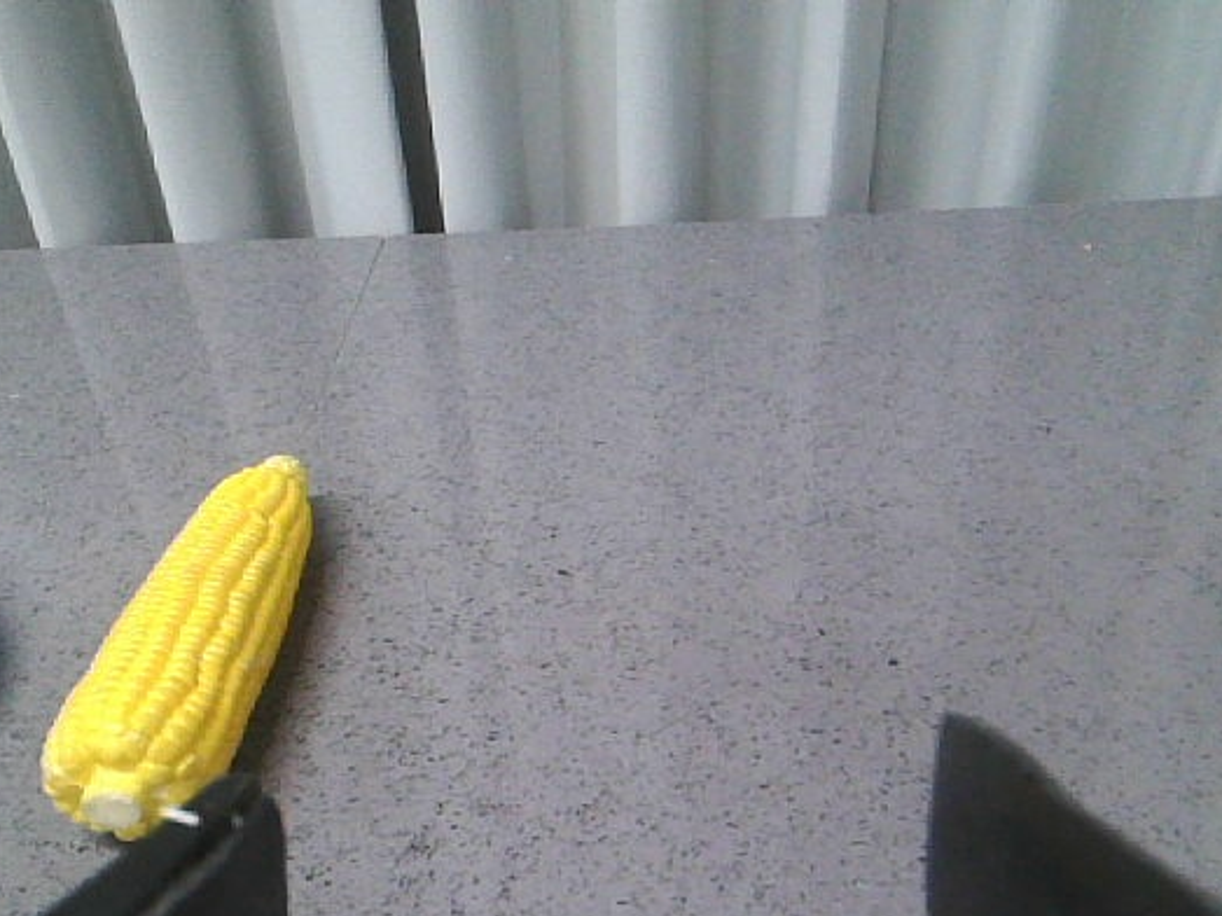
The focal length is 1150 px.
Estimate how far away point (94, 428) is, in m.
0.545
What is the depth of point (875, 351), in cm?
57.5
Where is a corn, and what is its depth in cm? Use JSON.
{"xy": [148, 725], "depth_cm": 31.8}
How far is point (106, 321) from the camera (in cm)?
64.4
